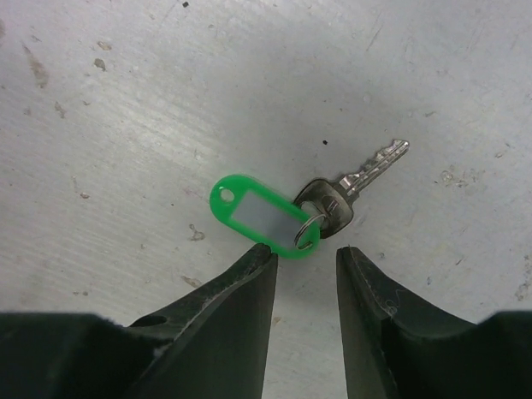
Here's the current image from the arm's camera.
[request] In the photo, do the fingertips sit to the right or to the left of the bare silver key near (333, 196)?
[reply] left
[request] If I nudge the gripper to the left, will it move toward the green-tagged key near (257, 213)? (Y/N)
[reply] Y
